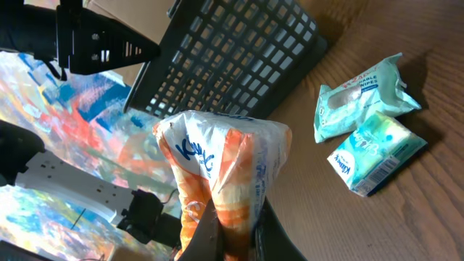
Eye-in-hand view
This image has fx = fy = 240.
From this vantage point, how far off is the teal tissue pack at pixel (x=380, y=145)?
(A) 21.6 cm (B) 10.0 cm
A
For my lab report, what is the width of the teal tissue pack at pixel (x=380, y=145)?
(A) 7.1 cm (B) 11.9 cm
A
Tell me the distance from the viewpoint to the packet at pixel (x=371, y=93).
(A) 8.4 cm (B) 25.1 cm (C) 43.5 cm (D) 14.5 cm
B
